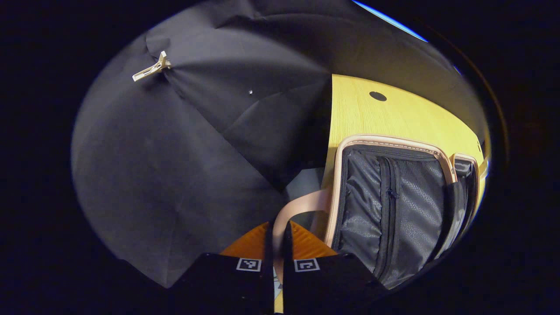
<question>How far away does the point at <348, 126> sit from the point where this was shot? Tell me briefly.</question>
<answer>Close to 27.6 centimeters.</answer>
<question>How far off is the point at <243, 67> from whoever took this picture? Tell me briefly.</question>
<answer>Close to 28.2 centimeters.</answer>
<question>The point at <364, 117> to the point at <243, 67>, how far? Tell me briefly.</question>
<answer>approx 33.8 centimeters</answer>
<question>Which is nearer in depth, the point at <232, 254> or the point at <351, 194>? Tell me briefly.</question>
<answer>The point at <232, 254> is closer.</answer>
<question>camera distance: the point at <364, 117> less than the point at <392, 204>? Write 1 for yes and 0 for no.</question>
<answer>0</answer>
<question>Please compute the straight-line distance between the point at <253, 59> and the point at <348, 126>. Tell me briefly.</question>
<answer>My estimate is 30.9 centimeters.</answer>
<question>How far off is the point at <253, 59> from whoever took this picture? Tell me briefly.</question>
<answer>Around 27.6 centimeters.</answer>
